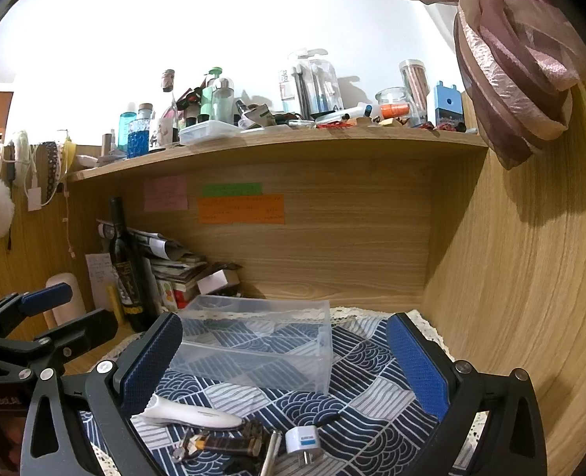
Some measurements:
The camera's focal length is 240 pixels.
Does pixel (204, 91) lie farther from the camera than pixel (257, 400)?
yes
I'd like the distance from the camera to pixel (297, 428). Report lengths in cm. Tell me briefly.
About 19.8 centimetres from the camera.
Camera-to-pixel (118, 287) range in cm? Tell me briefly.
Its depth is about 39.7 centimetres.
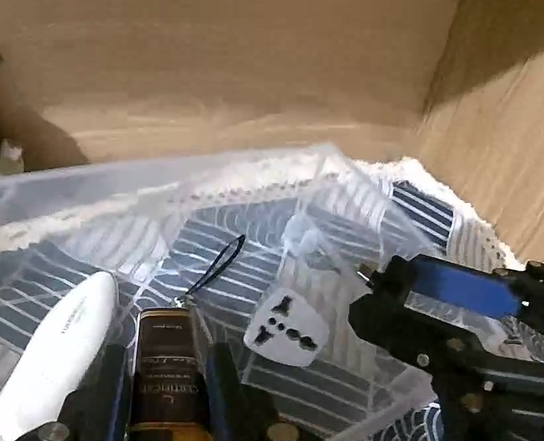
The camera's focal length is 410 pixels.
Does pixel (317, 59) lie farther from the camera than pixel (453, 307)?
yes
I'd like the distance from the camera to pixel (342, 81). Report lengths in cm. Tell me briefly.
About 37.2 centimetres from the camera.
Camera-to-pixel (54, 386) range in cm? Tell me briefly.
Its depth is about 13.4 centimetres.
